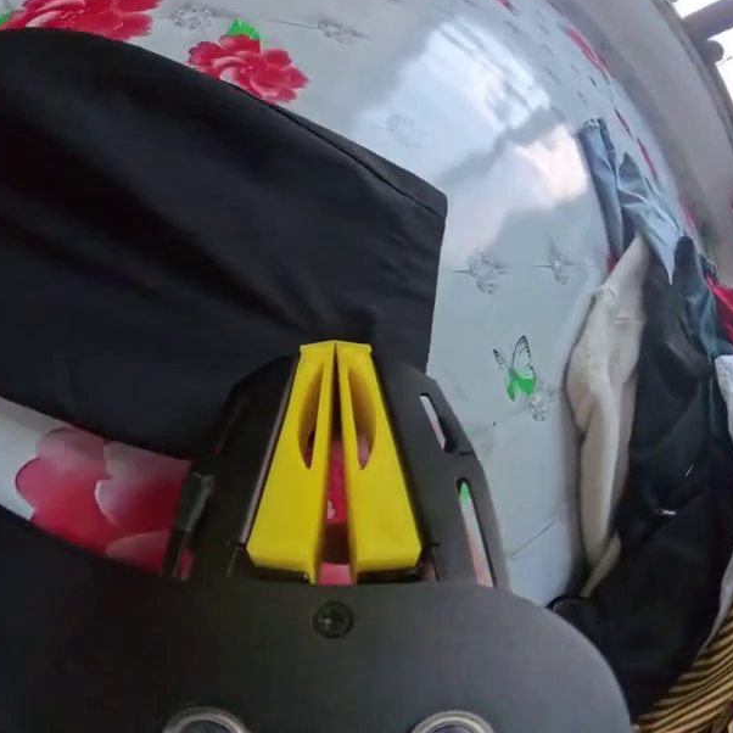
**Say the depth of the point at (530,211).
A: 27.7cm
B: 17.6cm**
A

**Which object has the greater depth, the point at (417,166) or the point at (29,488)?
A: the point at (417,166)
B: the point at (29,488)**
A

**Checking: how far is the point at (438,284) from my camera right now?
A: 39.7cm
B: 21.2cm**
B

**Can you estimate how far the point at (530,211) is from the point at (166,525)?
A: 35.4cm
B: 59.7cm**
A

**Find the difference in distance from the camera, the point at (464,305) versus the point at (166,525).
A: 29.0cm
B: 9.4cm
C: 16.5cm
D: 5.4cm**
B

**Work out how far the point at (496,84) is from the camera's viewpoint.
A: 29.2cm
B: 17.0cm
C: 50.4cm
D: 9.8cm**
A

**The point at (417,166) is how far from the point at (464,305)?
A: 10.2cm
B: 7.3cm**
A

